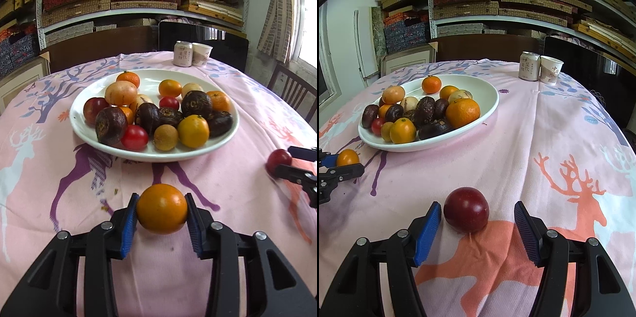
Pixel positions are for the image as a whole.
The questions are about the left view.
> How much extra distance from the camera does the paper cup at x=201, y=55 have compared with the small orange at x=162, y=207?
31.5cm
> Find which of the red fruit at x=278, y=159 and the drink can at x=182, y=53 lies farther from the camera.
the drink can
> Tell me how far into the scene the spot at pixel x=148, y=59 sits, measured from the camera.
46.6cm
> How far off is the white plate at x=232, y=132 from whoever took this picture?
16.3cm
> How far does the camera sit from the spot at pixel x=119, y=224?
8.0cm
> Straight-line distance, the paper cup at x=201, y=55 to the drink can at x=182, y=53?
6.9cm
> How far into the scene is the spot at pixel x=117, y=130, counting from the camera?
13.6cm
> Say whether the spot at pixel x=219, y=153 is located less than 10cm from the camera that shot this.
nope
